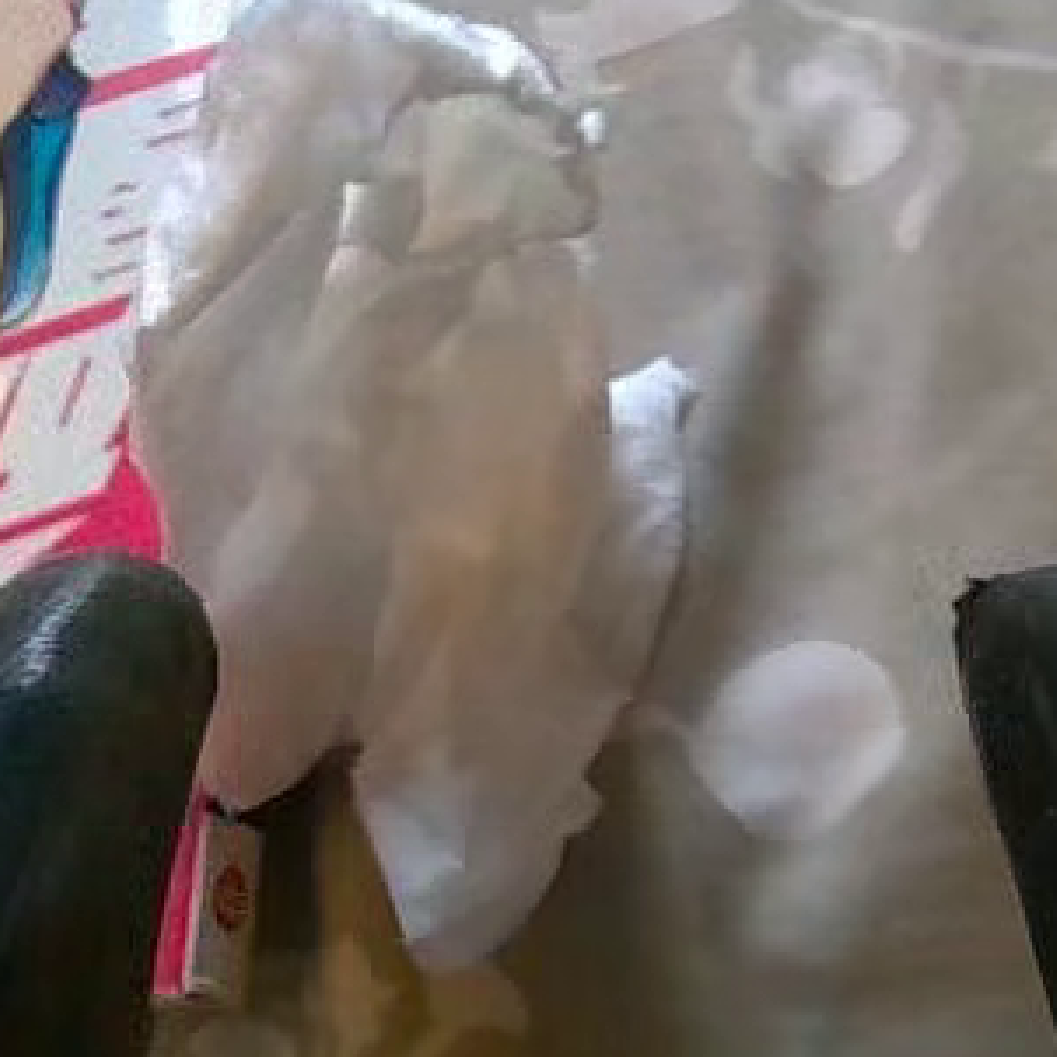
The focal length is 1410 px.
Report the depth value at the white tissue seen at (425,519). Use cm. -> 12.0 cm.
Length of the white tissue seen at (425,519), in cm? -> 7.4 cm.
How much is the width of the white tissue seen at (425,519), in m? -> 0.050 m.
